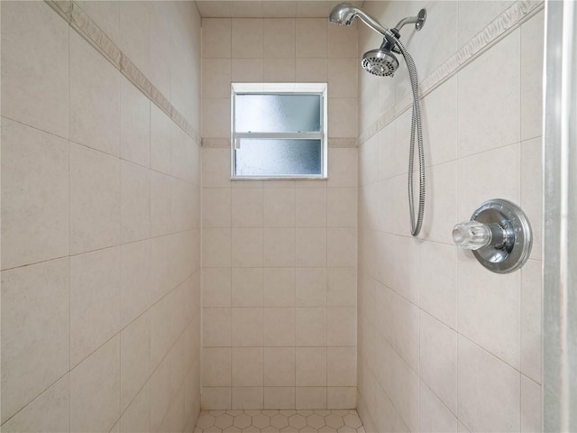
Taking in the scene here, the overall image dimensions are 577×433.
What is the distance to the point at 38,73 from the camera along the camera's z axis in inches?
26.7

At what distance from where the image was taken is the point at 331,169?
2184 mm

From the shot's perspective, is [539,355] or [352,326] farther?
[352,326]

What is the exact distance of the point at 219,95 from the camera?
215cm

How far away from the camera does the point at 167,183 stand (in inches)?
58.6

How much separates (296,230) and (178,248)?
827mm

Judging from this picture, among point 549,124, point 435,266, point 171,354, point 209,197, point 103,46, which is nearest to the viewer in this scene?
point 549,124

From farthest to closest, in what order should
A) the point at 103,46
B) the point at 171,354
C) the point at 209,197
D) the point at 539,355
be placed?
the point at 209,197, the point at 171,354, the point at 103,46, the point at 539,355

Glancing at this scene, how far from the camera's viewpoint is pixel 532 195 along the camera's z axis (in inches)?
27.7

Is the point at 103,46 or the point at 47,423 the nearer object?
the point at 47,423

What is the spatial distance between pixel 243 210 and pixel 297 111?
34.0 inches

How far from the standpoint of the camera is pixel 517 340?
0.75 m

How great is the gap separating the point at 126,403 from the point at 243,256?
119 centimetres

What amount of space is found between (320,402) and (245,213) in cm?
142

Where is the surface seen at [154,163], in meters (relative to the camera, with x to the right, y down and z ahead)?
(-0.57, -0.23, 1.33)

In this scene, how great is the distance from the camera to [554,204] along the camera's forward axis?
27 centimetres

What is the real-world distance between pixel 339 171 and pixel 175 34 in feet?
4.18

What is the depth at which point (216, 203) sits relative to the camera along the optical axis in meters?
2.16

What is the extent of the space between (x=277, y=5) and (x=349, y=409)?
277cm

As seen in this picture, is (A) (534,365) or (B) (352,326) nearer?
(A) (534,365)

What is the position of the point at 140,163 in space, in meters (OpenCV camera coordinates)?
(-0.57, -0.20, 1.18)

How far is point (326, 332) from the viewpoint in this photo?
219cm

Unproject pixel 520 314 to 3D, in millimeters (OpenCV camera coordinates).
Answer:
(553, 233, 740)
